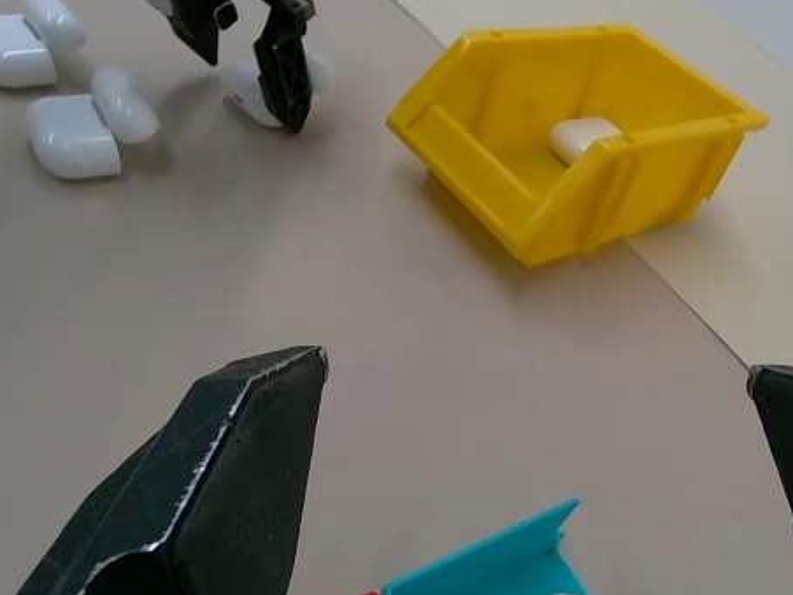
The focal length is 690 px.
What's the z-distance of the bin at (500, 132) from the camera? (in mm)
415 millimetres
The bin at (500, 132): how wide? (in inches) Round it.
6 inches
